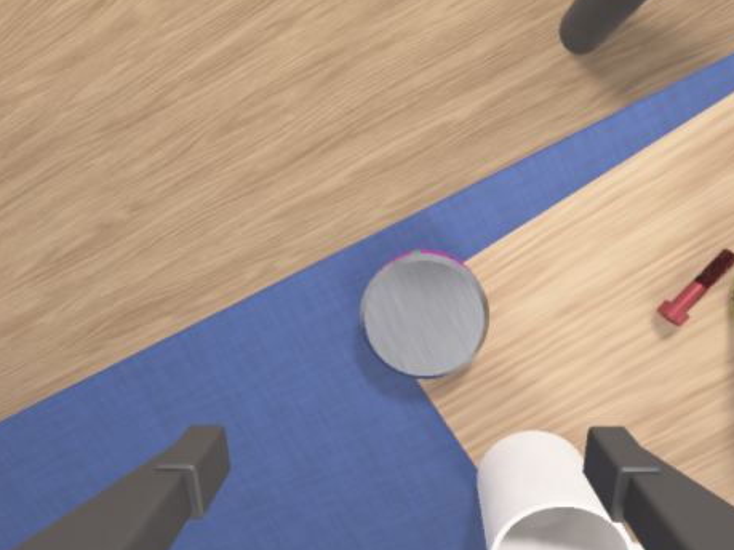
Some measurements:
Camera-to-mug at (552, 542) range?
a. 0.20 m
b. 0.31 m
b
What's the camera depth reading for the bolt at (698, 288)?
a. 0.28 m
b. 0.41 m
c. 0.19 m
a
How far off is the surface at (23, 37) from the surface at (371, 462)?
a. 0.43 m
b. 0.84 m
c. 1.19 m
d. 0.60 m
c
The surface at (64, 207) is how far from the camera?
a. 2.75 m
b. 0.68 m
c. 1.09 m
d. 1.73 m
c
Give the depth of the can at (424, 315) relative to the camera.
a. 0.29 m
b. 0.16 m
a
